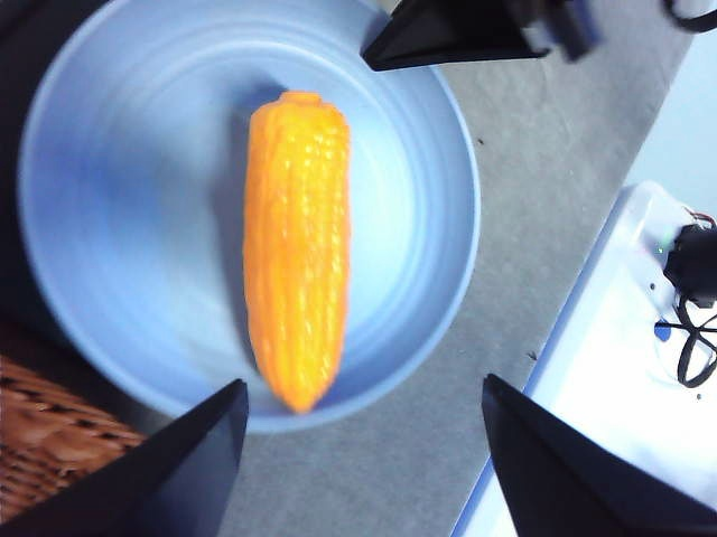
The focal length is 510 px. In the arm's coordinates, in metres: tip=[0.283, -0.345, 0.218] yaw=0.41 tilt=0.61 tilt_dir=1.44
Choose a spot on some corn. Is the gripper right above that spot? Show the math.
Corn: at (296, 243)
Spot straight below the gripper: (284, 372)
Error right in the picture ≈ 0.002 m
Error up in the picture ≈ 0.057 m
Picture right, in the arm's axes = (cos(yaw), sin(yaw)) = (cos(0.41), sin(0.41)) = (0.917, 0.399)
Picture up, in the arm's axes = (-sin(yaw), cos(yaw)) = (-0.399, 0.917)
Move = error right * picture right + error up * picture up = 0.002 * (0.917, 0.399) + 0.057 * (-0.399, 0.917) = (-0.021, 0.053) m
New position = tip + move = (0.283, -0.345) + (-0.021, 0.053) = (0.262, -0.292) m
Distance to move = sqrt((-0.021)^2 + 0.053^2) = 0.057 m
Lined up (within 0.02 m)? 0.057 >= 0.02, so no
